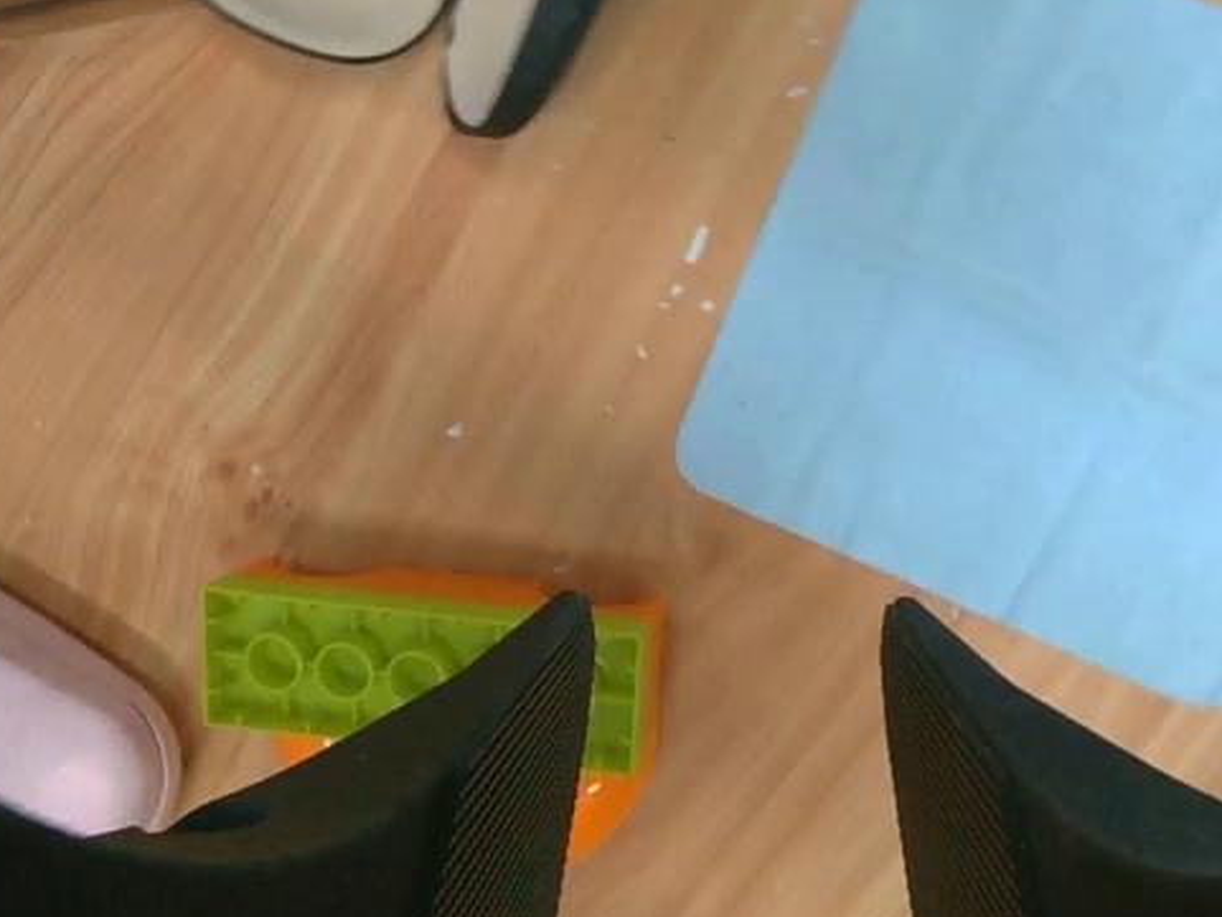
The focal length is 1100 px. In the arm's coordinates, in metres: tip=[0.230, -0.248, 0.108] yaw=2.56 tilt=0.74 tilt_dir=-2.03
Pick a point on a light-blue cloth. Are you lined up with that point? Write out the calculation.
Light-blue cloth: pixel (1131, 234)
Where the gripper would land if it went straight down: (788, 494)
Error right in the image ≈ 0.071 m
Error up in the image ≈ 0.058 m
Image right, in the arm's axes = (cos(yaw), sin(yaw)) = (cos(2.56), sin(2.56)) = (-0.836, 0.549)
Image up, in the arm's axes = (-sin(yaw), cos(yaw)) = (-0.549, -0.836)
Move = error right · image right + error up · image up = 0.071 · (-0.836, 0.549) + 0.058 · (-0.549, -0.836) = (-0.091, -0.010) m
Goal = tip + move = (0.230, -0.248) + (-0.091, -0.010) = (0.139, -0.258) m
Length of the move = √((-0.091)² + (-0.010)²) = 0.092 m
Lined up (within 0.02 m)? 0.092 ≥ 0.02, so no
